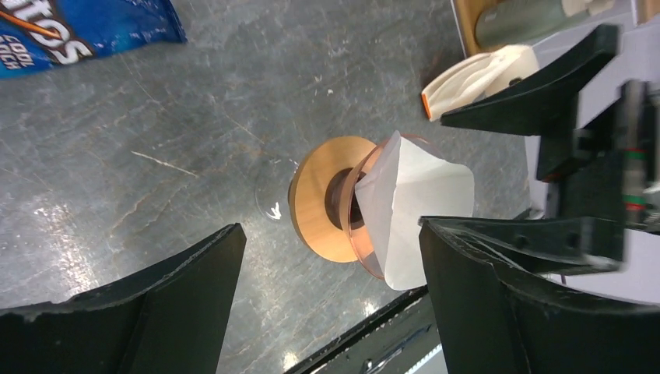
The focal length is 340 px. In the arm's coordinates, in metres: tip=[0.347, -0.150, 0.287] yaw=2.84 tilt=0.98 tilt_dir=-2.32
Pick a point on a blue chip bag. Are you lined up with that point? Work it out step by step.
Blue chip bag: at (58, 33)
Spot straight below the gripper: (201, 197)
Gap right in the image ≈ -0.120 m
Gap up in the image ≈ 0.146 m
Image right, in the arm's axes = (cos(yaw), sin(yaw)) = (cos(2.84), sin(2.84)) = (-0.955, 0.297)
Image up, in the arm's axes = (-sin(yaw), cos(yaw)) = (-0.297, -0.955)
Move = gap right · image right + gap up · image up = -0.120 · (-0.955, 0.297) + 0.146 · (-0.297, -0.955) = (0.071, -0.175) m
Target = tip + move = (0.347, -0.150) + (0.071, -0.175) = (0.418, -0.325) m
Length of the move = √(0.071² + (-0.175)²) = 0.189 m
Lined up (within 0.02 m)? 0.189 ≥ 0.02, so no
